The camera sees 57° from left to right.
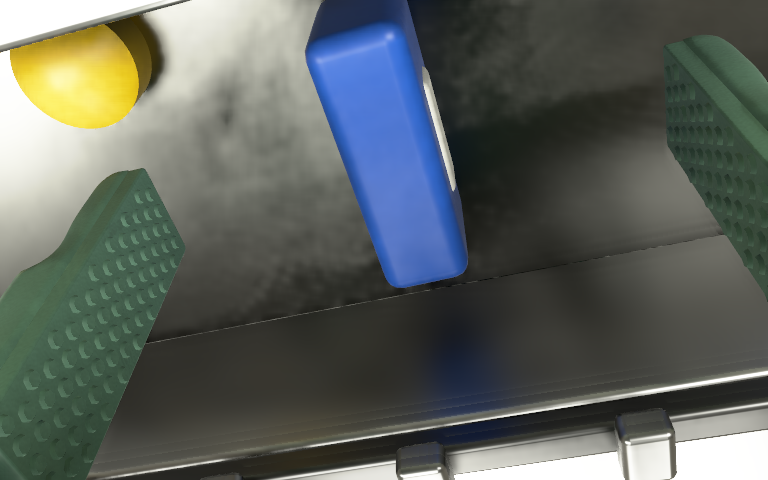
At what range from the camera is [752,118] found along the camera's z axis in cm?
10.3

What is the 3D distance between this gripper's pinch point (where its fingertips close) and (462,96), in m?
0.033

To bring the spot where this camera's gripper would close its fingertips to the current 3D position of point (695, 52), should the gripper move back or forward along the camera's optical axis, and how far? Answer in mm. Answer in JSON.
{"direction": "back", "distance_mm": 22}

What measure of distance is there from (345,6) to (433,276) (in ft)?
0.201

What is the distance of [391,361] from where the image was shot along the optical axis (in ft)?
0.599

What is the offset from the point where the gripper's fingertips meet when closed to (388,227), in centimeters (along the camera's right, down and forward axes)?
(-0.2, 1.4, 0.8)

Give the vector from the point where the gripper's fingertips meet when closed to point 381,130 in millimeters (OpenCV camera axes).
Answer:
(-4, -5, -6)

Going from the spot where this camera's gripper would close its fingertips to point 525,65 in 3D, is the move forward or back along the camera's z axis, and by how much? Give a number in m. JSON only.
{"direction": "forward", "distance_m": 0.019}

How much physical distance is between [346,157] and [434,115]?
0.84 inches

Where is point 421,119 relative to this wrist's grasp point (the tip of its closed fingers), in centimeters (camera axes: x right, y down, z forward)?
(0.4, -0.7, -0.6)

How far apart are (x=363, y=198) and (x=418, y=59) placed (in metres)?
0.031

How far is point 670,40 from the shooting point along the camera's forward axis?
160 mm

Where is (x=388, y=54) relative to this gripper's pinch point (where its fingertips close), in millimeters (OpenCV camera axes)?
(-3, -17, -15)

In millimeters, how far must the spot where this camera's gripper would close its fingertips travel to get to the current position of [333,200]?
46

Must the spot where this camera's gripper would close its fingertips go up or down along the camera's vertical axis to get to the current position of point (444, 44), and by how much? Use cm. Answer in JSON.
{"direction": "up", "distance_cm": 2.8}

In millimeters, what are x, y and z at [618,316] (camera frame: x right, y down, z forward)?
(58, 19, 175)

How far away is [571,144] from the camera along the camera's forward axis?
0.176 m

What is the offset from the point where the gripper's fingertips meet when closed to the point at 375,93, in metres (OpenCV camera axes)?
(-0.005, -0.011, -0.010)

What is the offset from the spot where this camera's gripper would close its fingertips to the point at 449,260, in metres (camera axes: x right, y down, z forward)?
(0.011, 0.022, 0.013)

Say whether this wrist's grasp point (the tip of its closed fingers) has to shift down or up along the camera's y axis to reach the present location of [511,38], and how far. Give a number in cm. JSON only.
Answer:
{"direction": "up", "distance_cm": 2.9}
